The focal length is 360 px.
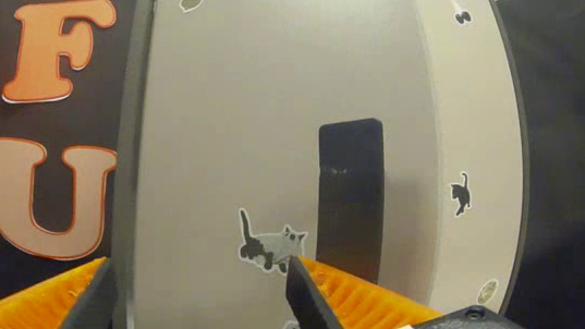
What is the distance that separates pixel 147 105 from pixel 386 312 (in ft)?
0.911

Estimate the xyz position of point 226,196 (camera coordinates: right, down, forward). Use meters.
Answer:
(-0.048, 0.028, 0.253)

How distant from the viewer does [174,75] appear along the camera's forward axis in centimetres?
28.6

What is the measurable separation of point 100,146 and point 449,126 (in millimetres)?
670

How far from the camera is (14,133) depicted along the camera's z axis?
1.943 feet

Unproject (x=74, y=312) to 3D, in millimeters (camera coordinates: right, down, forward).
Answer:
(-68, 63, 94)

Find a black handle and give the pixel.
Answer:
[350, 198]

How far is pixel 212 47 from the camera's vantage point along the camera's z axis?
0.269 m

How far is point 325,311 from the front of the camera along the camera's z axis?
0.115m

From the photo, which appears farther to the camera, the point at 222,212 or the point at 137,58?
the point at 137,58

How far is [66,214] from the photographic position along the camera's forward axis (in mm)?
645

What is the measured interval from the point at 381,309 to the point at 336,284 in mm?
27

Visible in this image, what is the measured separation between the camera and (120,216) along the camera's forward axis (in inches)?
11.28

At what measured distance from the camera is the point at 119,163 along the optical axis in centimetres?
29.0

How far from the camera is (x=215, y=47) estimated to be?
0.267m

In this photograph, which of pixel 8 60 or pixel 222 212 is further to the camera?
pixel 8 60

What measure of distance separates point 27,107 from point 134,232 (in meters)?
0.583

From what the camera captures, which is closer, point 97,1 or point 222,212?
point 222,212
